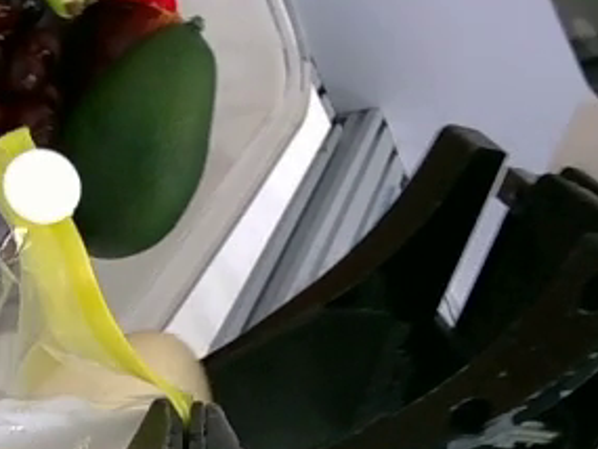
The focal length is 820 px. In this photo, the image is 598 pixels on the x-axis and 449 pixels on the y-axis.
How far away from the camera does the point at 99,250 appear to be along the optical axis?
1.059 feet

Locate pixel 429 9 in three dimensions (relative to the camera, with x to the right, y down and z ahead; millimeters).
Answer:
(95, -159, 648)

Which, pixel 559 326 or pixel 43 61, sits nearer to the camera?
pixel 559 326

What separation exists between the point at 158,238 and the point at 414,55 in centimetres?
40.4

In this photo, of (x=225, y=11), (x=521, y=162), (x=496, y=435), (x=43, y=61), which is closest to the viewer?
(x=496, y=435)

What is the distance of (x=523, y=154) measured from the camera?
2.351 feet

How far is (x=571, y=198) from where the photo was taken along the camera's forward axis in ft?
0.62

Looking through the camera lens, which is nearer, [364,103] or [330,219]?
[330,219]

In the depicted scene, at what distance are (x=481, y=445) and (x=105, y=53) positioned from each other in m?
0.25

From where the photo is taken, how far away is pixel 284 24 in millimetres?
436

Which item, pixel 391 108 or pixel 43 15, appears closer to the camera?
pixel 43 15

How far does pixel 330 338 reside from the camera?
0.702 feet

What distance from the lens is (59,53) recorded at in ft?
1.11

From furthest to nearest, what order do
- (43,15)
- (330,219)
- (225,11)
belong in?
(330,219) > (225,11) > (43,15)

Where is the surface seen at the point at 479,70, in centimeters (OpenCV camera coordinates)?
(13.8, -11.8, 67.3)

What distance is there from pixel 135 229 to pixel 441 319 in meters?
0.14

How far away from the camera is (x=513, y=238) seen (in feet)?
0.66

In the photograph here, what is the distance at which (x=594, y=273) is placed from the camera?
15.8 cm

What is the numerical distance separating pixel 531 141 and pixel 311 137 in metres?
0.19

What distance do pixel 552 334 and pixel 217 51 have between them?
0.31m

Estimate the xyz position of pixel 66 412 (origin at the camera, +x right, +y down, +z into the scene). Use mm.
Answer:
(-46, 37, 154)

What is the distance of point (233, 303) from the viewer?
52.5cm

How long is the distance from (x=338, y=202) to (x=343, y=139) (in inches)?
2.90
